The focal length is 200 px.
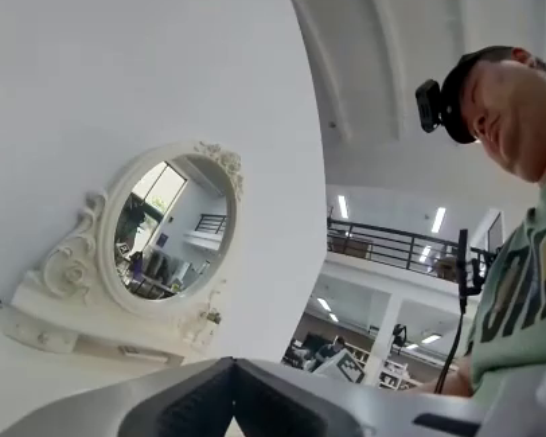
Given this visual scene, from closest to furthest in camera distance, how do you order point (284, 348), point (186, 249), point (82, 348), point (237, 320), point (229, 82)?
point (82, 348)
point (186, 249)
point (229, 82)
point (237, 320)
point (284, 348)

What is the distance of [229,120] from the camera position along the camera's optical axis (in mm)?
851

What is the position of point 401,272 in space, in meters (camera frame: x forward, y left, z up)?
(3.333, -2.288, -0.847)

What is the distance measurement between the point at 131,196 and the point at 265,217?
2.367 feet

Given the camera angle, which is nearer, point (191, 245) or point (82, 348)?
point (82, 348)

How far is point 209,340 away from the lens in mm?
666

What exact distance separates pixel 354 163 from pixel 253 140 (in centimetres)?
492.0

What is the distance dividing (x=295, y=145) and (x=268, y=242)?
26.15 inches

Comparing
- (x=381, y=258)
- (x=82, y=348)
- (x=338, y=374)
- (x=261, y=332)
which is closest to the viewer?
(x=338, y=374)

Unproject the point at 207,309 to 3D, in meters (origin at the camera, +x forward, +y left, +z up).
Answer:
(0.778, 0.273, -0.392)

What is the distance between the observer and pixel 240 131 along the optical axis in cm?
91.2

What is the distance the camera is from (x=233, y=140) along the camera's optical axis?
882 mm

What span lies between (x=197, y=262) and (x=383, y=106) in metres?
5.429

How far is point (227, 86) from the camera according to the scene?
2.704 feet

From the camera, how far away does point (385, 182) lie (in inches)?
199.71

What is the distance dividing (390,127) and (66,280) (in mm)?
5957

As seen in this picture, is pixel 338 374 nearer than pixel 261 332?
Yes

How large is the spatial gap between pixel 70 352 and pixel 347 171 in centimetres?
584.3

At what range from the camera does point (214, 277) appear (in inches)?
31.29

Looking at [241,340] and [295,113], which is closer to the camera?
[241,340]

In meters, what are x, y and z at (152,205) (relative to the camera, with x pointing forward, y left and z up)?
(0.602, 0.392, 0.057)

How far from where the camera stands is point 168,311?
24.54 inches

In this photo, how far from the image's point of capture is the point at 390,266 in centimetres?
345.5
